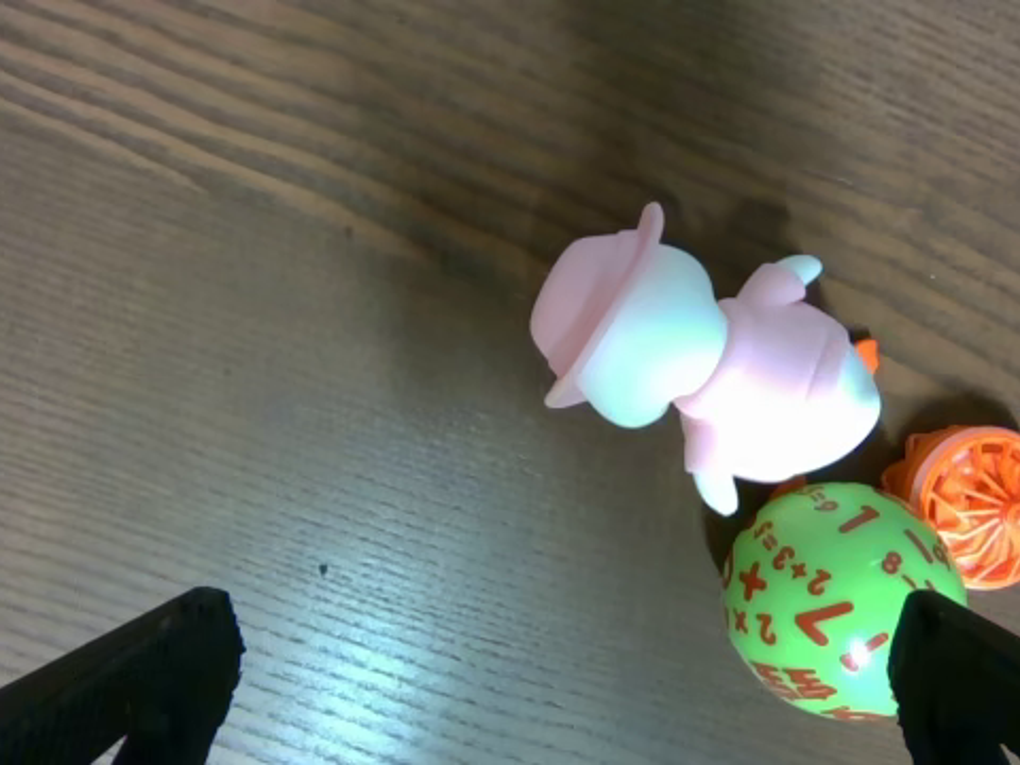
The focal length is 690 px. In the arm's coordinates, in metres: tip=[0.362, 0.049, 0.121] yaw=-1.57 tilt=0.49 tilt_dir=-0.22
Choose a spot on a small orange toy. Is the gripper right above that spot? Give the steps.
Small orange toy: at (976, 477)
Going straight down, the gripper lands at: (502, 491)
Gap right in the image ≈ 0.148 m
Gap up in the image ≈ 0.008 m
Image right, in the arm's axes = (cos(yaw), sin(yaw)) = (cos(-1.57), sin(-1.57)) = (0.001, -1.000)
Image up, in the arm's axes = (-sin(yaw), cos(yaw)) = (1.000, 0.001)
Move = gap right * image right + gap up * image up = 0.148 * (0.001, -1.000) + 0.008 * (1.000, 0.001) = (0.008, -0.148) m
New position = tip + move = (0.362, 0.049) + (0.008, -0.148) = (0.370, -0.099) m
Length of the move = sqrt(0.008^2 + (-0.148)^2) = 0.148 m
Lined up (within 0.02 m)? 0.148 >= 0.02, so no
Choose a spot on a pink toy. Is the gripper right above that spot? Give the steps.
Pink toy: at (649, 347)
Going straight down, the gripper lands at: (502, 491)
Gap right in the image ≈ 0.036 m
Gap up in the image ≈ 0.045 m
Image right, in the arm's axes = (cos(yaw), sin(yaw)) = (cos(-1.57), sin(-1.57)) = (0.001, -1.000)
Image up, in the arm's axes = (-sin(yaw), cos(yaw)) = (1.000, 0.001)
Move = gap right * image right + gap up * image up = 0.036 * (0.001, -1.000) + 0.045 * (1.000, 0.001) = (0.045, -0.036) m
New position = tip + move = (0.362, 0.049) + (0.045, -0.036) = (0.407, 0.013) m
Length of the move = sqrt(0.045^2 + (-0.036)^2) = 0.058 m
Lined up (within 0.02 m)? 0.058 >= 0.02, so no
